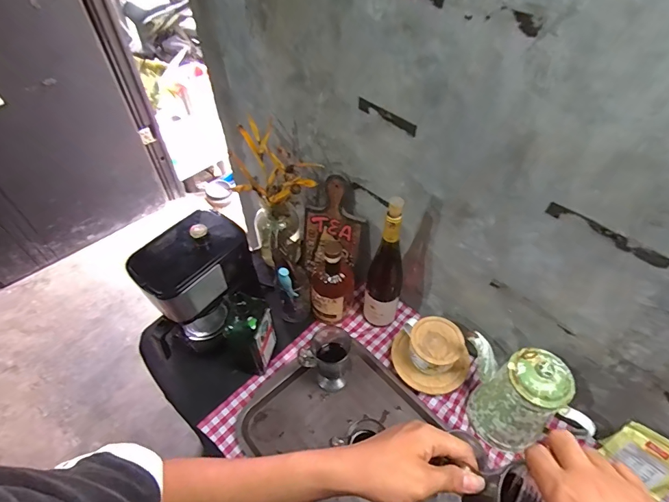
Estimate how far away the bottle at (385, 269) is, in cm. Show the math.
Edges: (399, 197), (376, 326)
True size: about 25.7 cm
Size in the image = sqrt((399 - 376)^2 + (326 - 197)^2) = 131 px
Focal length: about 390 px
Depth = focal length * true size / size in the image = 390 * 25.7 / 131 = 76.5 cm
